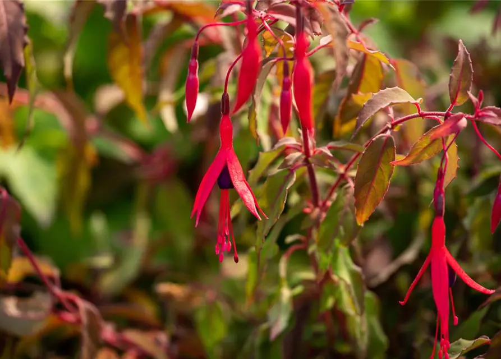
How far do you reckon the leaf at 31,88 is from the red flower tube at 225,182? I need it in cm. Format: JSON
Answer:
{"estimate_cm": 12.0}
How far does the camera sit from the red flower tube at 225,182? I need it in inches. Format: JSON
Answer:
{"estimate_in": 11.3}
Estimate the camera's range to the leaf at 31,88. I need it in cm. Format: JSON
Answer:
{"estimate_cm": 37.0}
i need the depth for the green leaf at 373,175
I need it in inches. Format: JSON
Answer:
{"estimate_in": 11.7}
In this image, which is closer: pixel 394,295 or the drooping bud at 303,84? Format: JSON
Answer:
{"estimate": "drooping bud at 303,84"}
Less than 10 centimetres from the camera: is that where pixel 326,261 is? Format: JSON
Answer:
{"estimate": false}
